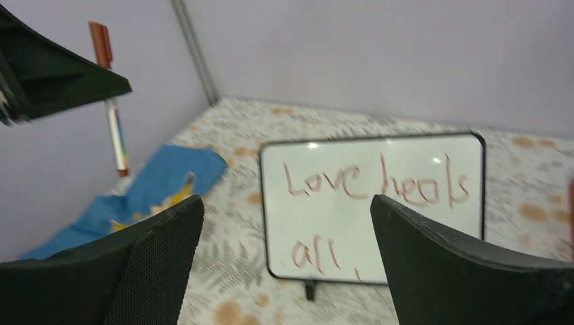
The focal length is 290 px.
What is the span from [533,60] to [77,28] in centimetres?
93.9

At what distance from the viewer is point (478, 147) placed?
35.9 cm

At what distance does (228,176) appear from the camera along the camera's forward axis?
68.6 centimetres

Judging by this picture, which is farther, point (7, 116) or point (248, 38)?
point (248, 38)

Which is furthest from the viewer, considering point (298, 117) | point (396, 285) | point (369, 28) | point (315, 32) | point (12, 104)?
point (298, 117)

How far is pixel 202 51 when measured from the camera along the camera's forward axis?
0.93 metres

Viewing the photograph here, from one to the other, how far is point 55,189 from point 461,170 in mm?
807

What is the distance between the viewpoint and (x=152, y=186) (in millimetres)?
679

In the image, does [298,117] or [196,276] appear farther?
[298,117]

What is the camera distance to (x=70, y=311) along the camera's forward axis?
61mm

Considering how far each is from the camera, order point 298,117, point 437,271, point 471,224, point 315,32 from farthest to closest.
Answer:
point 298,117
point 315,32
point 471,224
point 437,271

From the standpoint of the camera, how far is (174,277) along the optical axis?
11.2 cm

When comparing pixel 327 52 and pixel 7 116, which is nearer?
pixel 7 116

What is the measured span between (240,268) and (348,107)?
52.2 centimetres

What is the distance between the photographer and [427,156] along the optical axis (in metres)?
0.38

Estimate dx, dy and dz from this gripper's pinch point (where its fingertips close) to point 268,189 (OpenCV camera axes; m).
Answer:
(-0.031, 0.016, 0.285)

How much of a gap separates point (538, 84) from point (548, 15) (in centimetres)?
12.7

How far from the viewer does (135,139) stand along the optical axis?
2.644 ft

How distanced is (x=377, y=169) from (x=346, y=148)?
0.05 metres

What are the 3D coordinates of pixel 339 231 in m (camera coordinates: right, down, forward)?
(0.070, 0.093, 0.417)

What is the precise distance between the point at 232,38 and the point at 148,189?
1.578 feet

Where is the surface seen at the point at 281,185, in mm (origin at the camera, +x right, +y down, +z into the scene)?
(-13, 28, 429)

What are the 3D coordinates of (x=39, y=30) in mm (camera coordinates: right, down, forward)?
(-500, -269, 578)

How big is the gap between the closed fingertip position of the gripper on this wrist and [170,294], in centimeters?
6.7

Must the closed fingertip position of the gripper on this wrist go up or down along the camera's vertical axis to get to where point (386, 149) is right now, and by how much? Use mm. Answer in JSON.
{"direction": "up", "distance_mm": 40}

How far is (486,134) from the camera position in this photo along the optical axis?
65.5 centimetres

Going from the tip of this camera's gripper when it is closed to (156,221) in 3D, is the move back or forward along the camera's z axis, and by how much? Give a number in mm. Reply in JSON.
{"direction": "back", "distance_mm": 45}
